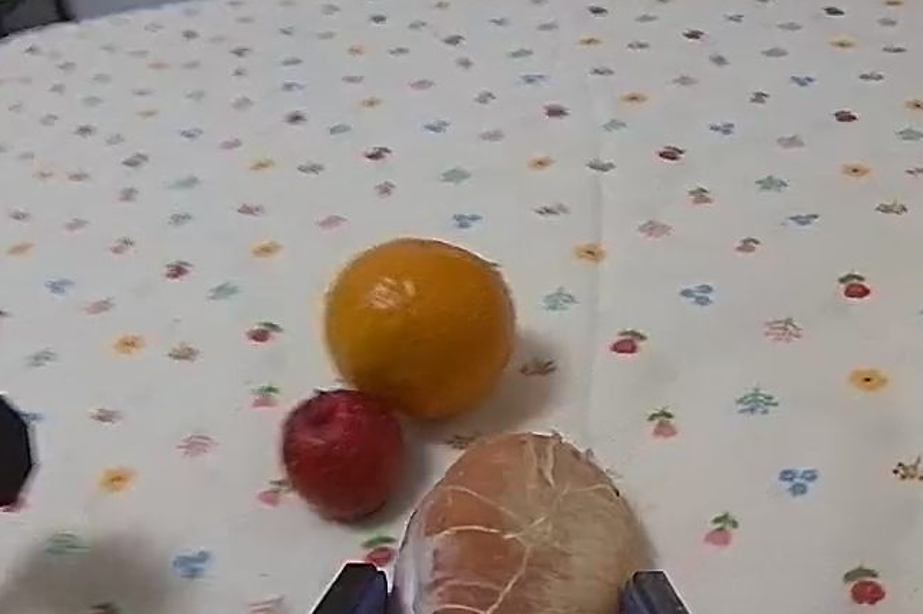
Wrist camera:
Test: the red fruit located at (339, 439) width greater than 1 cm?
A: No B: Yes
B

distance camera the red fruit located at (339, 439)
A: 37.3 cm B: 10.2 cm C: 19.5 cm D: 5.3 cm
C

